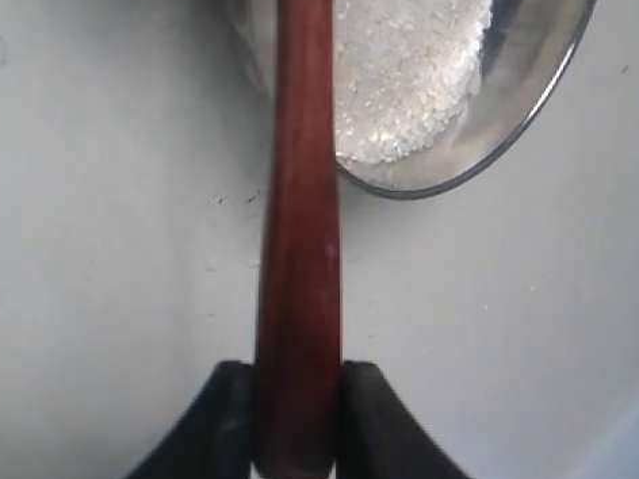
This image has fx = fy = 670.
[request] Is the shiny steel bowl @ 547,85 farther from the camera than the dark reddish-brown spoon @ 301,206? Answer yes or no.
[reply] Yes.
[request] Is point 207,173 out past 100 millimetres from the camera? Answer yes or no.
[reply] Yes.
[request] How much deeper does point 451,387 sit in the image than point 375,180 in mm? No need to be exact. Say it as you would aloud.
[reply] Two hundred twenty-four millimetres.
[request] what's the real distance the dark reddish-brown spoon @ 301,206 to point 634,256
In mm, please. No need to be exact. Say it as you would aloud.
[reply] Five hundred twenty-seven millimetres.
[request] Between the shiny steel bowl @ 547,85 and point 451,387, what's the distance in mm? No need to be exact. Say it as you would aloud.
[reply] Two hundred fifty-five millimetres.
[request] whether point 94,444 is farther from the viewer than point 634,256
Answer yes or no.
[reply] No.
